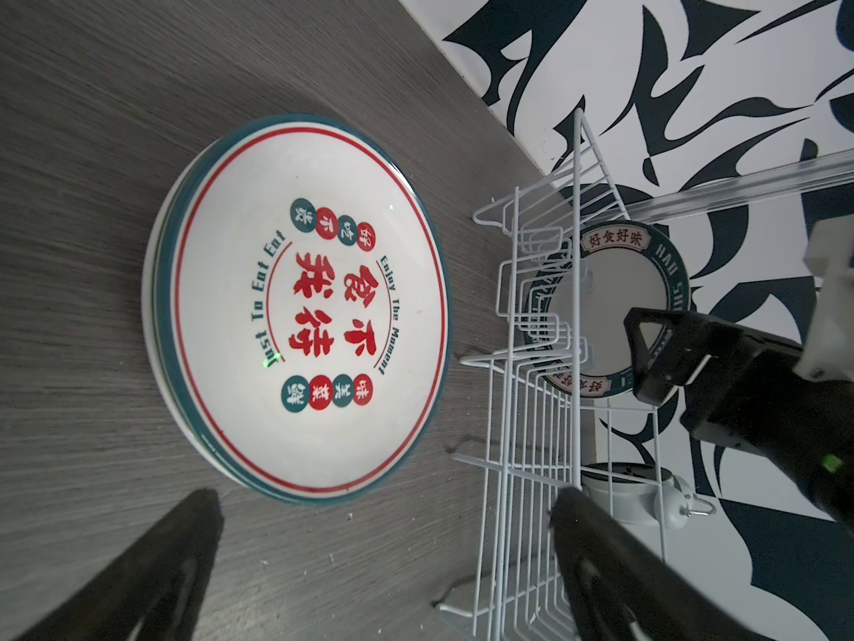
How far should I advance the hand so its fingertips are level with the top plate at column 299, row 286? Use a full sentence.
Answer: The forward offset of the top plate at column 299, row 286 from the gripper's fingertips along the gripper's axis is 130 millimeters.
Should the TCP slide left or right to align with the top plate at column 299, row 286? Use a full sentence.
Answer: Relative to my fingers, the top plate at column 299, row 286 is on my left.
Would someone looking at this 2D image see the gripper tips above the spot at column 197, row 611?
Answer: Yes.
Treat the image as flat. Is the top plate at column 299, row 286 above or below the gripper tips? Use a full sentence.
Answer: In the image, the top plate at column 299, row 286 is above the gripper tips.
